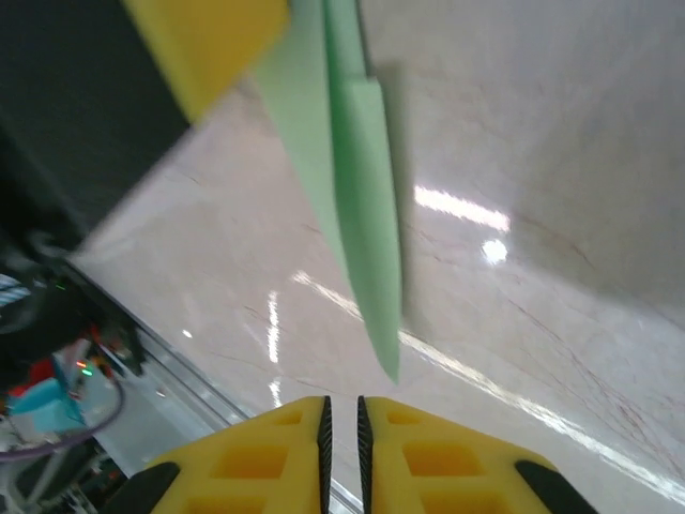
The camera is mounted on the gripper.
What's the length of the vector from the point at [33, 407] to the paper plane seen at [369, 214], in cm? ~82.1 cm
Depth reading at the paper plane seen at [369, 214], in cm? The paper plane seen at [369, 214] sits about 13.5 cm away.
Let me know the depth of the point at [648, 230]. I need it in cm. I'd estimate 8.8 cm.
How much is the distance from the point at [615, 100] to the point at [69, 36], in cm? It comes to 10.2 cm.
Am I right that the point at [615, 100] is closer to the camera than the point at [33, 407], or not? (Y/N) Y.
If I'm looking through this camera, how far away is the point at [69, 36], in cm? Approximately 7.1 cm.
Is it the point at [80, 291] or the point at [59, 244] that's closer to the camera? the point at [59, 244]
